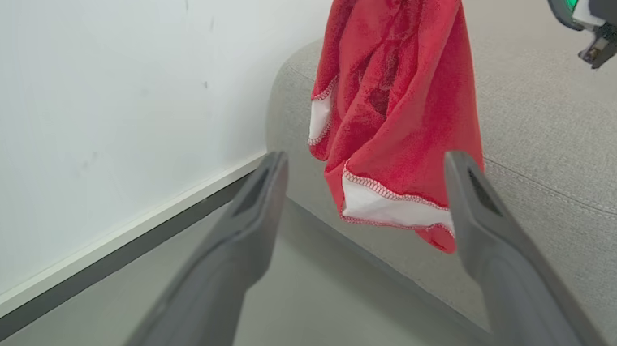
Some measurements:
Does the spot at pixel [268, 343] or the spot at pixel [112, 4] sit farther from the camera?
spot at pixel [268, 343]
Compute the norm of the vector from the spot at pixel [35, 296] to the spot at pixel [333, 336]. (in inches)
17.0
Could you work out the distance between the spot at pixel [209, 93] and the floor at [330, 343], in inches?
17.1
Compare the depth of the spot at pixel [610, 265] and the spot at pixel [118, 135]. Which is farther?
spot at pixel [118, 135]
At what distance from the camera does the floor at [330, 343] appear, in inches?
22.9
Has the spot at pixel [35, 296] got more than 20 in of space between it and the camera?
Yes.
